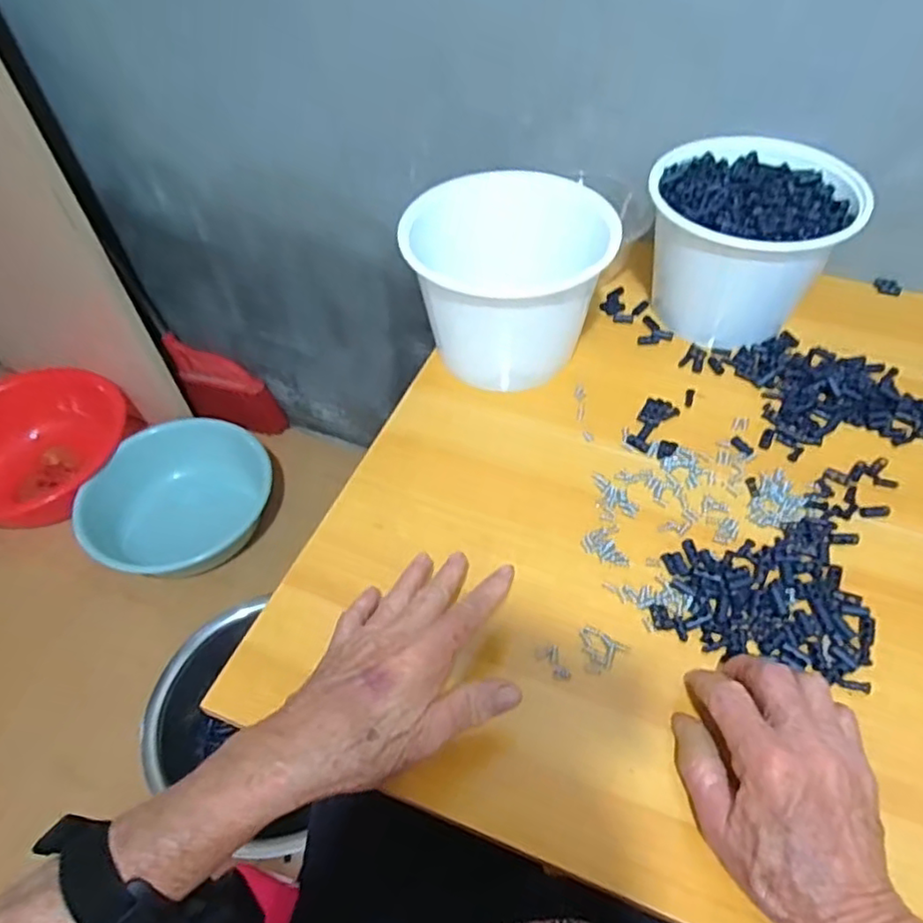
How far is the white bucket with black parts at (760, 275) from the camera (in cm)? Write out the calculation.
Opposite edges: (649, 197), (874, 198)
Physical span ≈ 19.7 cm
Apparent span = sqrt((874 - 649)^2 + (198 - 197)^2) = 225 px
Focal length ≈ 650 px
Depth = focal length * physical span / apparent span = 650 * 19.7 / 225 = 56.9 cm
